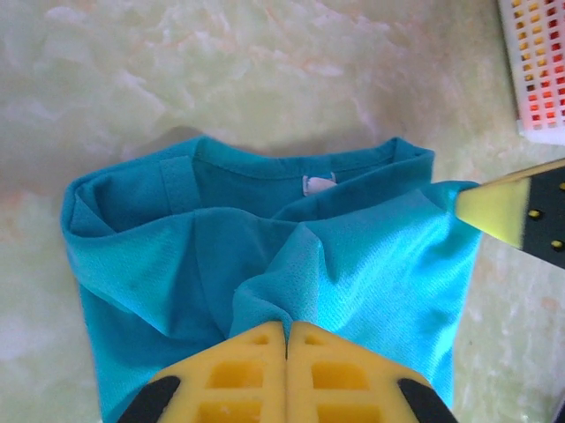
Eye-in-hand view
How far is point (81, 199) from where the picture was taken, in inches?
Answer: 5.5 inches
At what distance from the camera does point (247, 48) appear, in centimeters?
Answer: 19.5 centimeters
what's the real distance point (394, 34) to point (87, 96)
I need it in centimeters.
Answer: 22.6 centimeters
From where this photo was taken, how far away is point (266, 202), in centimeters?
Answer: 19.5 centimeters
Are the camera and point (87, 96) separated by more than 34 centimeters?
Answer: nope
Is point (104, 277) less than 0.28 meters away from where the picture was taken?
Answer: yep
